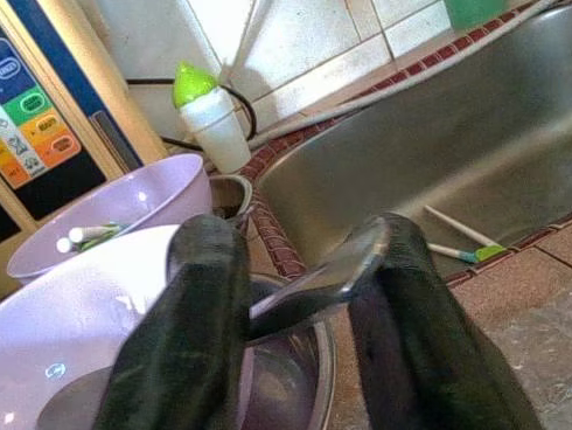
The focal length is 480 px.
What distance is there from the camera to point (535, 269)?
0.618 feet

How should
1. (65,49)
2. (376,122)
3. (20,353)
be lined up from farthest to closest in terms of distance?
1. (376,122)
2. (65,49)
3. (20,353)

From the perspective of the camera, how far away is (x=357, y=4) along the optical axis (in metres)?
0.559

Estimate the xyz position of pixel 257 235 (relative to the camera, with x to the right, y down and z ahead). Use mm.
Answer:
(-21, 15, 328)

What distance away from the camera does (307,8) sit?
21.52 inches

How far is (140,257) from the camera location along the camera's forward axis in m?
0.218

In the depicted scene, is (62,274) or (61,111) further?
(61,111)

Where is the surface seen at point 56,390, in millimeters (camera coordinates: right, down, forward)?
(-105, 80, 207)

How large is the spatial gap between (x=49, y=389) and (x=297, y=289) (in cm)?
18.0

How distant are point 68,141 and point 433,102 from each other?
1.210 ft

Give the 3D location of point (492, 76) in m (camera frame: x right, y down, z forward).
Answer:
(0.221, -0.149, 0.518)

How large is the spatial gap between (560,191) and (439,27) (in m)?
0.247

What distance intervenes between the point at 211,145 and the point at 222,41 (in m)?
0.146

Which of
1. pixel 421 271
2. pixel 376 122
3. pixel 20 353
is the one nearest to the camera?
pixel 421 271

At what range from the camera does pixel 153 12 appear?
512 millimetres

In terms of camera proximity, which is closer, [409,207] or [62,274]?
[62,274]

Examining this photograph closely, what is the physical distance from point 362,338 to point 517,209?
1.534ft

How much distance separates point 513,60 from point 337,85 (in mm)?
191

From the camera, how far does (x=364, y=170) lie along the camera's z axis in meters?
0.523

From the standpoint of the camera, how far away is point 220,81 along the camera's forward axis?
54.2cm

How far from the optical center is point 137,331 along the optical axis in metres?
0.069

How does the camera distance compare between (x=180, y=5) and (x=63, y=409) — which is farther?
(x=180, y=5)

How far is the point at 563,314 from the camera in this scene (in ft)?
0.538
